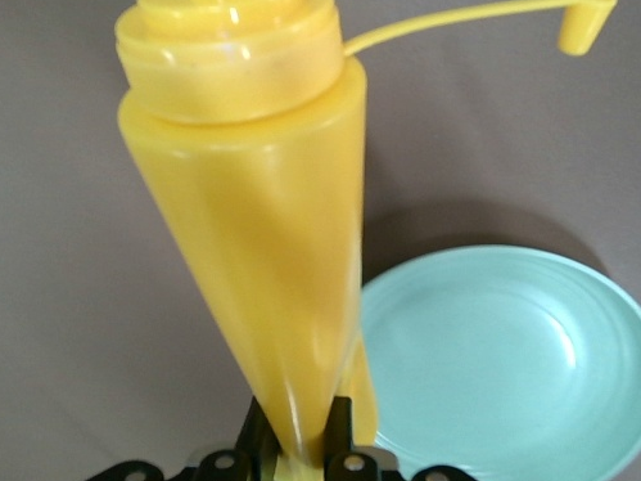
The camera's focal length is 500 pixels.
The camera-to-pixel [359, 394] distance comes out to 157 mm.
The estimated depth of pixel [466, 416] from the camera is 314 mm.
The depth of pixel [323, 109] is 100 mm.
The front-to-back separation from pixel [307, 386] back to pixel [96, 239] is 171 mm.
